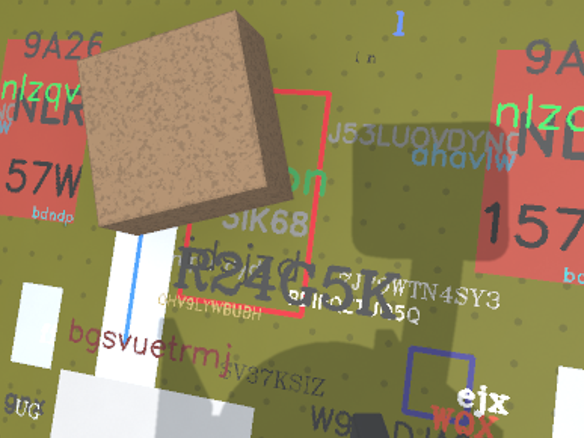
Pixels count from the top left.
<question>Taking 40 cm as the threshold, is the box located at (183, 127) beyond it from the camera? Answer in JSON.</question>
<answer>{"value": false}</answer>
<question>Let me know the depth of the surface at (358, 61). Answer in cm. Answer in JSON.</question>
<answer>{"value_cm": 32.5}</answer>
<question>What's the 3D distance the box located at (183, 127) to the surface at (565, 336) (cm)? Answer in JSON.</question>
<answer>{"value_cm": 14.2}</answer>
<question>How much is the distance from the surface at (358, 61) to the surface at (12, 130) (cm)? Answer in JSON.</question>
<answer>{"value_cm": 15.0}</answer>
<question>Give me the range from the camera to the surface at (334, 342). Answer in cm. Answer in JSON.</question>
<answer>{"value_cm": 31.6}</answer>
